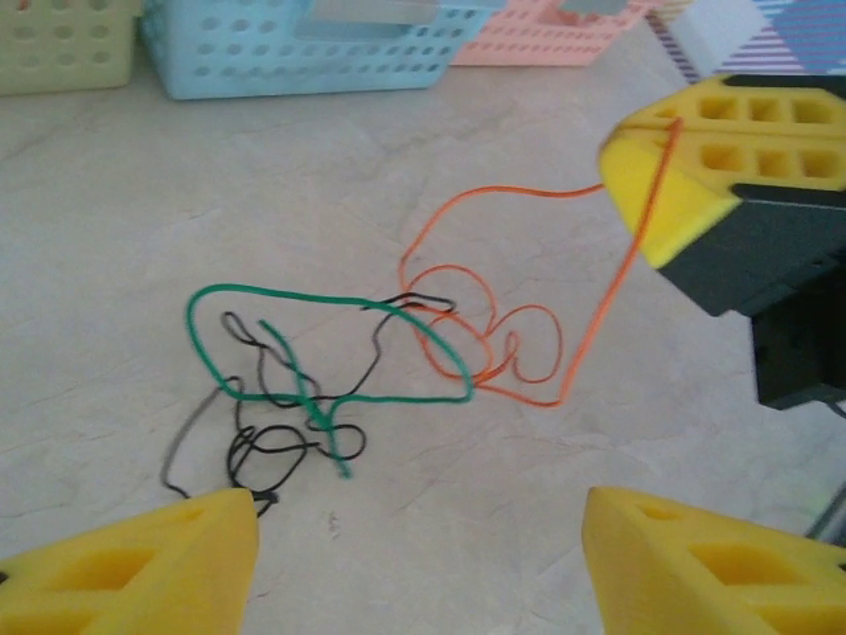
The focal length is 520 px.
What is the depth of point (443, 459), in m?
0.27
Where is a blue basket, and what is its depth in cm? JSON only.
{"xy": [213, 46], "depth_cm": 25.7}
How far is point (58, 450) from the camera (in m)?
0.20
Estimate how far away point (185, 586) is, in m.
0.07
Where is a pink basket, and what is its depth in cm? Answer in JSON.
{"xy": [530, 33], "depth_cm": 40.6}
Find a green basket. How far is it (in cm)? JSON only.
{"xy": [60, 45], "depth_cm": 23.1}
